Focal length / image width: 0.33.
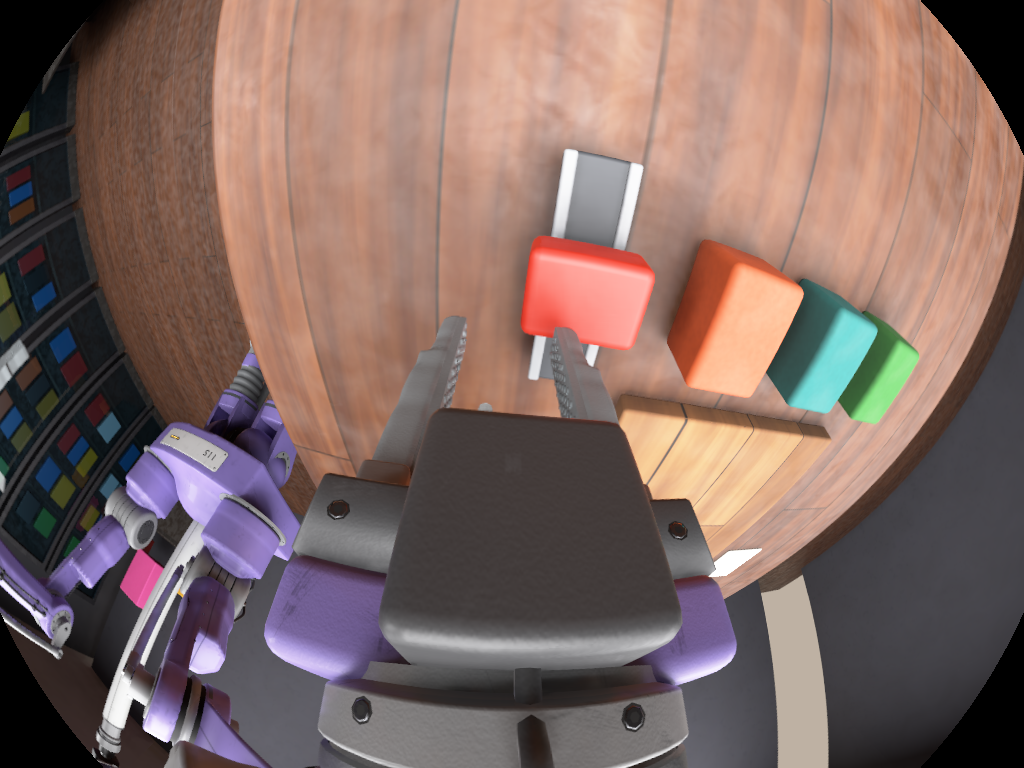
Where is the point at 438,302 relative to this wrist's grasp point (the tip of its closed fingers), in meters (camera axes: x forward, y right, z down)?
(0.084, -0.055, -0.039)

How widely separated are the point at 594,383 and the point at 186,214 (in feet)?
6.426

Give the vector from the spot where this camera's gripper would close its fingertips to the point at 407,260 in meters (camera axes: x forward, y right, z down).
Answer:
(0.064, -0.076, -0.068)

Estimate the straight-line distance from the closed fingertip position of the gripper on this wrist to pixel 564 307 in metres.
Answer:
0.032

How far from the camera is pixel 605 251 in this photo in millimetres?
162

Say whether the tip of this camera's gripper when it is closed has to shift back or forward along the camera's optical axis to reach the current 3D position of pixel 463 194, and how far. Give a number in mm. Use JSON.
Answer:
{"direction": "forward", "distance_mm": 31}

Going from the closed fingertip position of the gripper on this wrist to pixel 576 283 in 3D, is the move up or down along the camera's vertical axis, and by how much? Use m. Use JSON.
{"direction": "up", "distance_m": 0.025}

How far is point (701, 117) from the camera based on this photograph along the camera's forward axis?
0.465 ft

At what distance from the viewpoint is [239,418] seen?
67.6 cm

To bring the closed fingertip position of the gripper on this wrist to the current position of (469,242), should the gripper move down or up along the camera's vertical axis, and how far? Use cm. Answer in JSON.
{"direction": "up", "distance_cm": 7.4}

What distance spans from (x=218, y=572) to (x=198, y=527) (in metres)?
0.222

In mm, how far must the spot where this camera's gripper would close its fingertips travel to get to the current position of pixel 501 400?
144

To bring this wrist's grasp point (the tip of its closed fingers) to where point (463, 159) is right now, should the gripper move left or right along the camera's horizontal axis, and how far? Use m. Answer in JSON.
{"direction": "left", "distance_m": 0.030}

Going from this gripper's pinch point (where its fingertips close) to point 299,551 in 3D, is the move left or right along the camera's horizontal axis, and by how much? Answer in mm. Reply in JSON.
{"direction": "left", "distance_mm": 36}

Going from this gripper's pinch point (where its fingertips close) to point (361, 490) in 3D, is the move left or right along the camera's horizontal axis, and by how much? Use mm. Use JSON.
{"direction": "left", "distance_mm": 28}

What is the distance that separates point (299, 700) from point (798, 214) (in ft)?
10.782

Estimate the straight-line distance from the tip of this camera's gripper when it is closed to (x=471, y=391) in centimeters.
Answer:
14.3

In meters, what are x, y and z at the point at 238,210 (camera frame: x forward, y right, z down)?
(0.204, -0.245, -0.156)

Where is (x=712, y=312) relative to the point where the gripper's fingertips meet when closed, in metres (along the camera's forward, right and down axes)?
(0.007, 0.121, -0.019)

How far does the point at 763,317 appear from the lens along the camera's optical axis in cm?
16.1
